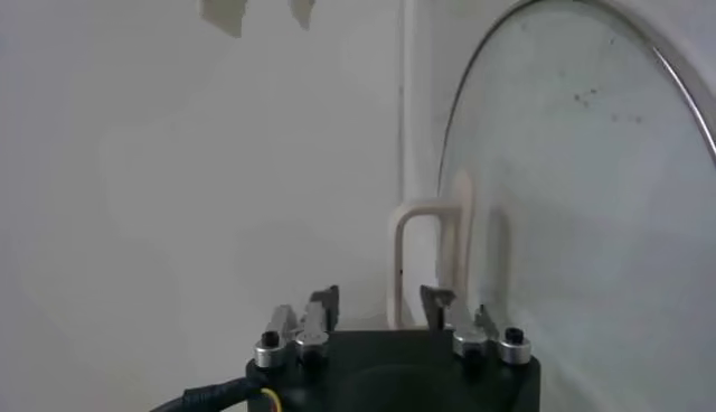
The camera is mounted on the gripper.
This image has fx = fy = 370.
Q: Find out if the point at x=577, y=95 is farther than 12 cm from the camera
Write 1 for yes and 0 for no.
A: 1
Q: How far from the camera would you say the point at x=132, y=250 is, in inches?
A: 25 in
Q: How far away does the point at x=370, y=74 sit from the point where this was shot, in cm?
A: 59 cm
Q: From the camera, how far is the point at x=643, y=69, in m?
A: 0.12 m
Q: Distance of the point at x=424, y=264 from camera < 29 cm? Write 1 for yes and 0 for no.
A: 0
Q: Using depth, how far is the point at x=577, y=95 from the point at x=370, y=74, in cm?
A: 47 cm
